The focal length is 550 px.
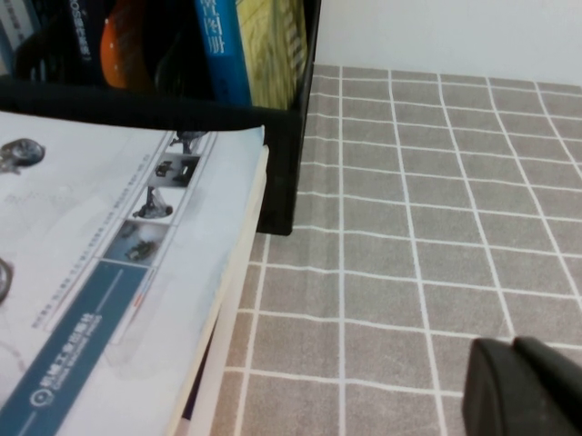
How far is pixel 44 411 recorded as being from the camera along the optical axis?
179 millimetres

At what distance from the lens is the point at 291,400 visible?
27.2 cm

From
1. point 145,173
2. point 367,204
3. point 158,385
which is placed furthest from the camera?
point 367,204

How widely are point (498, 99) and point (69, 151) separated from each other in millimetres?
414

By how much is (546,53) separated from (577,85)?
0.05 meters

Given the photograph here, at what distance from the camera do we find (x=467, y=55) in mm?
559

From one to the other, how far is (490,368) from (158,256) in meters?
0.16

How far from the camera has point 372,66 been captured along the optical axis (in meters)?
0.57

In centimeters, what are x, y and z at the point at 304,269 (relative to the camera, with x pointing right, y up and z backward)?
(0.9, -2.4, -34.0)

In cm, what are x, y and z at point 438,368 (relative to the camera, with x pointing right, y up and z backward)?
(7.9, -7.3, -29.3)

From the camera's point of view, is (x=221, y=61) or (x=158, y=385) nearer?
(x=158, y=385)

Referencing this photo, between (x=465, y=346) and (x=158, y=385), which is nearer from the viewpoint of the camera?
(x=158, y=385)

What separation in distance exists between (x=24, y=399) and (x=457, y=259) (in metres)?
0.27

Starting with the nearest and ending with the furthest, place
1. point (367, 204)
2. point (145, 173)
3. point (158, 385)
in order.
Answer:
point (158, 385)
point (145, 173)
point (367, 204)

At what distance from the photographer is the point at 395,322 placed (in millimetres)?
315

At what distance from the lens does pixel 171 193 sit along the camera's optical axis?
265 millimetres

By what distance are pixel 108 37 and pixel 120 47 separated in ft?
0.06

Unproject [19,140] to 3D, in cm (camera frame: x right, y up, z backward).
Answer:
(-14.0, 4.7, -29.0)

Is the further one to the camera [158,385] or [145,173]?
[145,173]

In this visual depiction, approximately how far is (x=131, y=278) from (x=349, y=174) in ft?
0.77

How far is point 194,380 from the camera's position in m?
0.20

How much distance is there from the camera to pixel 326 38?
1.823 feet

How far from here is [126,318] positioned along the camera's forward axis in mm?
210
